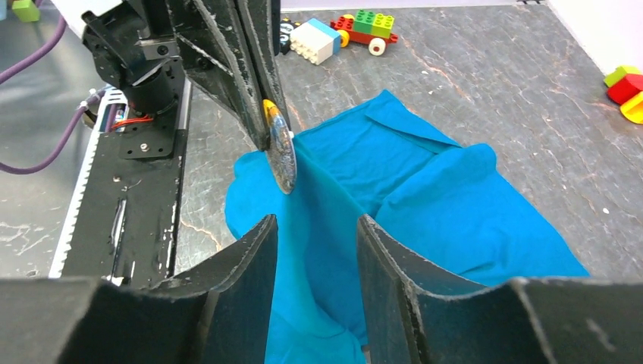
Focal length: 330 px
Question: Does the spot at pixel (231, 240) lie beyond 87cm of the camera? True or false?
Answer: False.

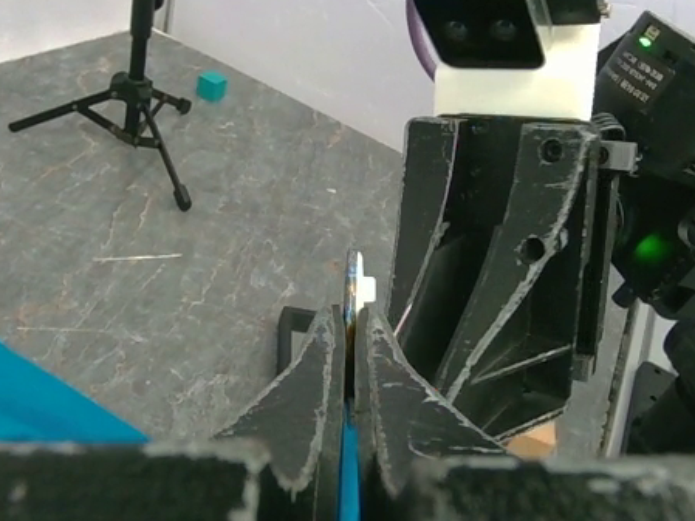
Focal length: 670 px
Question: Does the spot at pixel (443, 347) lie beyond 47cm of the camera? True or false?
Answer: False.

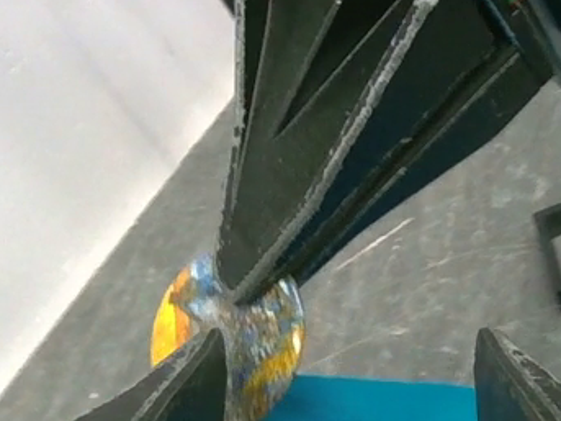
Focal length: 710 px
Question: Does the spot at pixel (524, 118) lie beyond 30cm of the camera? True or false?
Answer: True.

